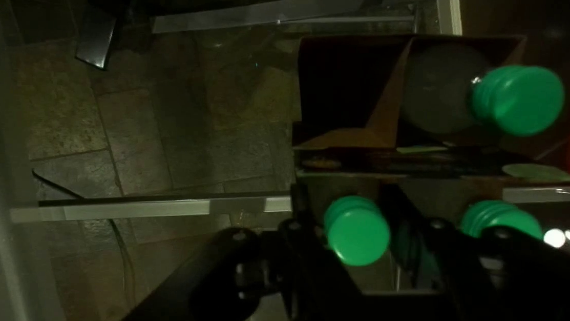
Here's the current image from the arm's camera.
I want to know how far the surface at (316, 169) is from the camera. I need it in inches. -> 6.6
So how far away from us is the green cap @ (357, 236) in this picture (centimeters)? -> 15.0
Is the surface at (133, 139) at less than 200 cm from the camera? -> yes
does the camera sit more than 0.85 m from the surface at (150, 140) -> yes
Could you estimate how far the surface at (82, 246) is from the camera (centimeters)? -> 116.5
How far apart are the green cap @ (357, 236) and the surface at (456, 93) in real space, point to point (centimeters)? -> 8.2
